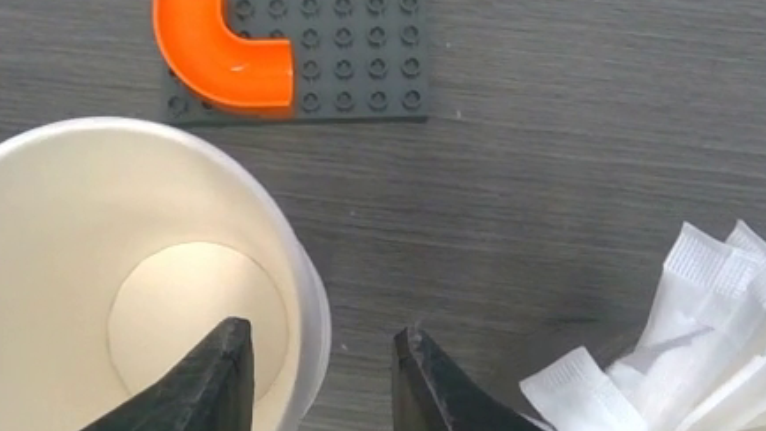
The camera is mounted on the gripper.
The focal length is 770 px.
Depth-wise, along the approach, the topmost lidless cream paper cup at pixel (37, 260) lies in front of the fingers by 0.04 meters.
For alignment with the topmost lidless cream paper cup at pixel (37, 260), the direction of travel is left.
